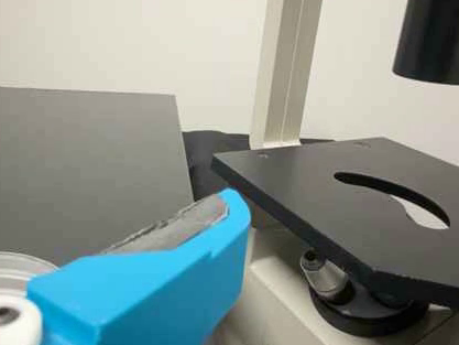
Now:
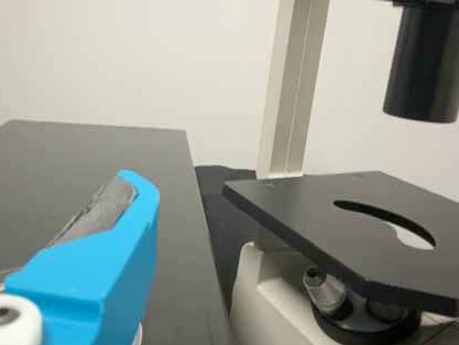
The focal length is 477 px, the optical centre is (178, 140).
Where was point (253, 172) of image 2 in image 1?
[246, 137]
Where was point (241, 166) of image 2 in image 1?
[233, 131]
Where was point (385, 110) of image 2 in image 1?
[396, 71]
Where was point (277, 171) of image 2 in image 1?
[273, 139]
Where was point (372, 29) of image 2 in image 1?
out of view
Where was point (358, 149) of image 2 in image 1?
[357, 111]
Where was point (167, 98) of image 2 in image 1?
[159, 61]
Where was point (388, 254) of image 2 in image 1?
[397, 236]
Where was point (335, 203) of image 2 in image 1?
[335, 176]
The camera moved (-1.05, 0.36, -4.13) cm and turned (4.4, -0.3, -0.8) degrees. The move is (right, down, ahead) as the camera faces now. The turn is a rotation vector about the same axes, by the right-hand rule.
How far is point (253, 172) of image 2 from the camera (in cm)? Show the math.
In image 1: (246, 137)
Lens distortion: small
Without the rotation = (246, 137) rotated by (-4.4, 0.3, 0.8) degrees = (249, 175)
Disparity in x = 249 - 253 = -4 px, too small to triangulate
Depth ≈ 108.9 cm
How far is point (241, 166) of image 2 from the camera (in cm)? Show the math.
In image 1: (233, 131)
Lens distortion: small
Without the rotation = (233, 131) rotated by (-4.4, 0.3, 0.8) degrees = (235, 168)
Disparity in x = 235 - 241 = -6 px, too small to triangulate
Depth ≈ 113.1 cm
